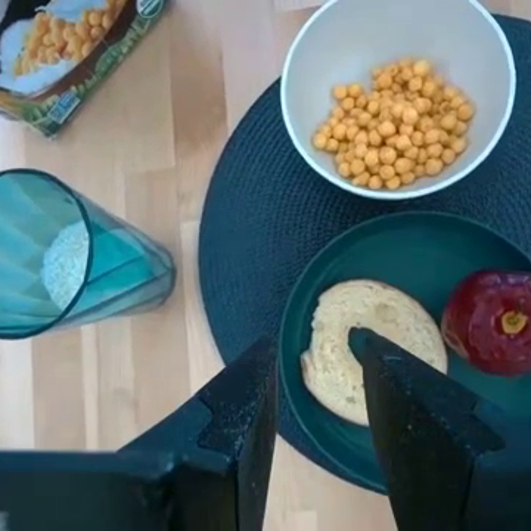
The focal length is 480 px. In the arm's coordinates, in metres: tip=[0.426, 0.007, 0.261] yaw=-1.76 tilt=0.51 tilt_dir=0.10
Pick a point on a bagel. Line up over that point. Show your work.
Bagel: at (334, 328)
Spot straight below the gripper: (343, 342)
Offset right in the picture ≈ -0.006 m
Offset up in the picture ≈ 0.011 m
Picture right, in the arm's axes = (cos(yaw), sin(yaw)) = (cos(-1.76), sin(-1.76)) = (-0.188, -0.982)
Picture up, in the arm's axes = (-sin(yaw), cos(yaw)) = (0.982, -0.188)
Move = offset right * picture right + offset up * picture up = -0.006 * (-0.188, -0.982) + 0.011 * (0.982, -0.188) = (0.012, 0.004) m
New position = tip + move = (0.426, 0.007) + (0.012, 0.004) = (0.438, 0.011) m
Length of the move = sqrt(0.012^2 + 0.004^2) = 0.013 m
Lined up before moving (within 0.02 m)? 0.013 < 0.02, so yes
